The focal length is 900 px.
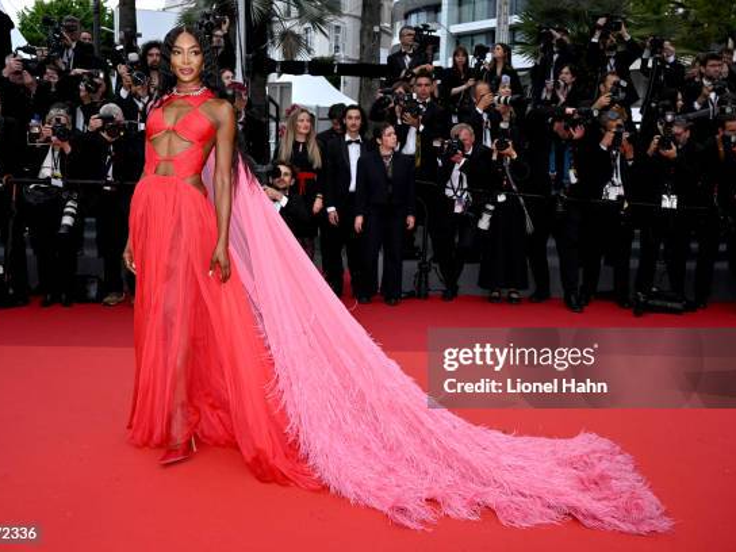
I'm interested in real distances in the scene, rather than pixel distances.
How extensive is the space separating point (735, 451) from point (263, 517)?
2.34 metres

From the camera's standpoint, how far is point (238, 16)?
8481mm

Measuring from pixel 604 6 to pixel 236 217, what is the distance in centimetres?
1201

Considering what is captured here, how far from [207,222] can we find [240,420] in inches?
33.6

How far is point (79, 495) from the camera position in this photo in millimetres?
3437

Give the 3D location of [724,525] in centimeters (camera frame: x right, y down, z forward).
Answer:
(132, 92, 334)

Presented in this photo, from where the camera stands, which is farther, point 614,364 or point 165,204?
point 614,364

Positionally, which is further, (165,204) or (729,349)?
(729,349)

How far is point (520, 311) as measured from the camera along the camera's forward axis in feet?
26.2

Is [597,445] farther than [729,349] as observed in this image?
No

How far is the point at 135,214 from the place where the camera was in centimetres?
387

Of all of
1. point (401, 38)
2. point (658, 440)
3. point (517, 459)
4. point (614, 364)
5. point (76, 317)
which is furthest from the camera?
point (401, 38)

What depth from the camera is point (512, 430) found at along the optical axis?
175 inches

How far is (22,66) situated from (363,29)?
7402 millimetres

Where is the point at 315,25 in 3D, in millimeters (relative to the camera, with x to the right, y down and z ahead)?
(-964, -4641, 16549)

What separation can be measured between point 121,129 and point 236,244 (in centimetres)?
409

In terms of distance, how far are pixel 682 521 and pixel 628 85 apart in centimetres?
686

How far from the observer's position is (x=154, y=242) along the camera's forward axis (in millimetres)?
3800

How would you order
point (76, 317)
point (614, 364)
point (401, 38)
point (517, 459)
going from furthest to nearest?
point (401, 38), point (76, 317), point (614, 364), point (517, 459)

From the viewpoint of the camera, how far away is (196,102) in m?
3.82

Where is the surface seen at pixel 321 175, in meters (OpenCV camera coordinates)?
(-0.43, -0.92, 8.19)

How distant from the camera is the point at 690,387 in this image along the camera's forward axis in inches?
216

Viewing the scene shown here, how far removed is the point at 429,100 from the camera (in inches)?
347
